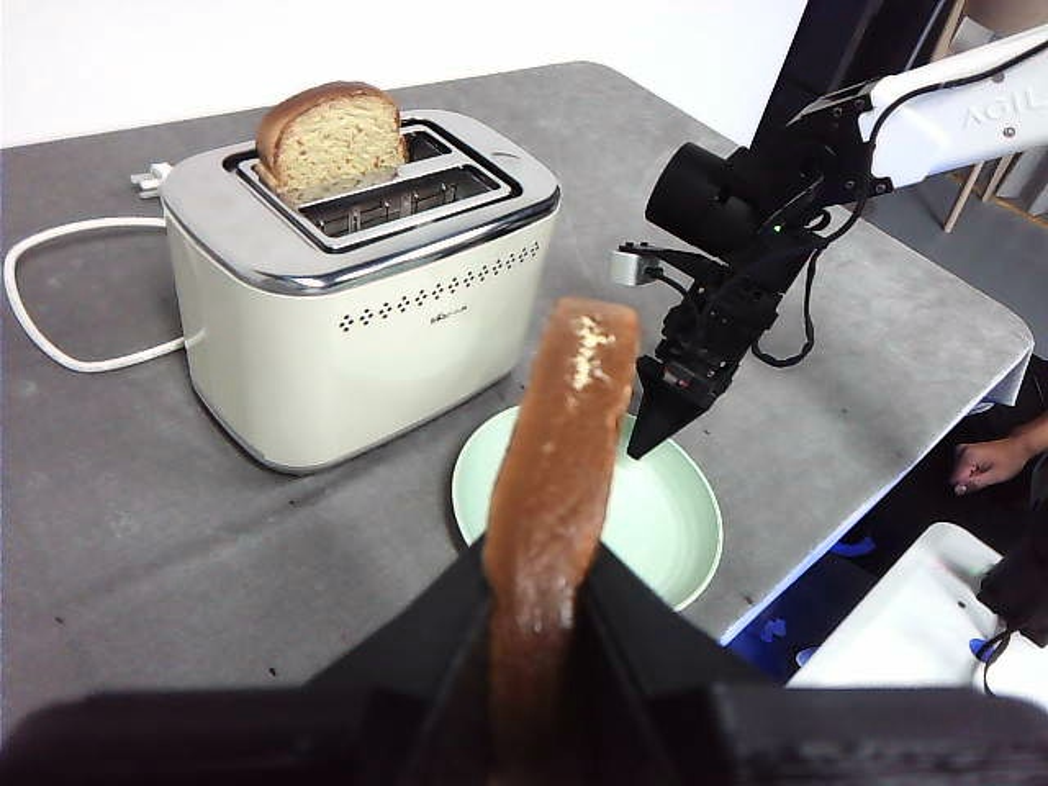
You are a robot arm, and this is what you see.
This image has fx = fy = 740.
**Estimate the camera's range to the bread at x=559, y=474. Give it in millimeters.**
~103 millimeters

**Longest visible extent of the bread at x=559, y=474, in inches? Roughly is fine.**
~3 inches

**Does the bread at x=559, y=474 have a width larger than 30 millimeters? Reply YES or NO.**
NO

